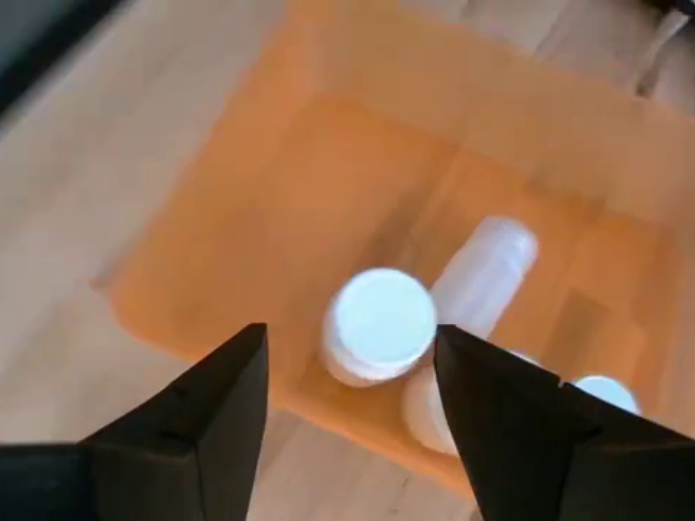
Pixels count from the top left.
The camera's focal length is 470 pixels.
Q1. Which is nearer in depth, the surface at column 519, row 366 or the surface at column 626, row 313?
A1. The surface at column 519, row 366.

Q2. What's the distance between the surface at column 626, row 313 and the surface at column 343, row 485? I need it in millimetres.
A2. 168 mm.

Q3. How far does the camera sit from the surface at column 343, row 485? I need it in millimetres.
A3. 207 mm.

